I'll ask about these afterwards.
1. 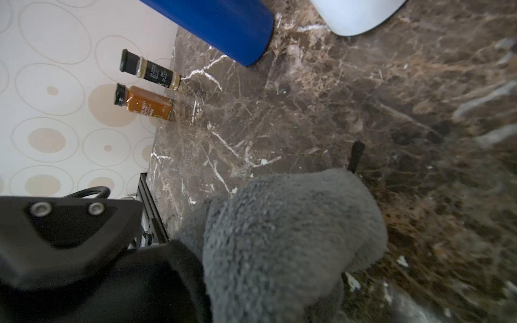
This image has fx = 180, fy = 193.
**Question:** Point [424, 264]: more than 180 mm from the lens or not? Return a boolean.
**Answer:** False

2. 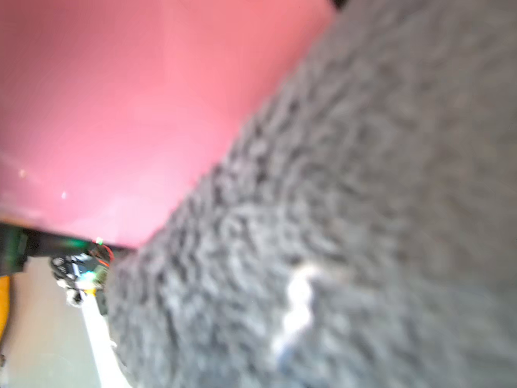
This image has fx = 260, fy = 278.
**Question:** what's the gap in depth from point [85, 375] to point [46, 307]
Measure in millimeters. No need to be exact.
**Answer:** Point [46, 307] is farther by 96 mm.

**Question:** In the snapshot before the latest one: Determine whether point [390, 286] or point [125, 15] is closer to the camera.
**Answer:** Looks like point [390, 286].

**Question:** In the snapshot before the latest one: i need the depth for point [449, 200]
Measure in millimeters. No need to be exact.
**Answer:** Approximately 94 mm.

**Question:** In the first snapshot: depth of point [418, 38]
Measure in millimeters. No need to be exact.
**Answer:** Roughly 110 mm from the viewpoint.

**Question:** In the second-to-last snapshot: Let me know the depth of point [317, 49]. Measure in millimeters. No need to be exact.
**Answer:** 161 mm or so.

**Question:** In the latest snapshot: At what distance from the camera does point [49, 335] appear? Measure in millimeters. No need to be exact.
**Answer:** Somewhere near 353 mm.

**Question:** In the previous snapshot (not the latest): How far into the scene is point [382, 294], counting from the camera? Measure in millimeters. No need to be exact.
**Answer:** The depth is 110 mm.

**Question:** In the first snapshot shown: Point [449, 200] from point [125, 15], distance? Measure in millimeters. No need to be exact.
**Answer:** The distance is about 650 mm.

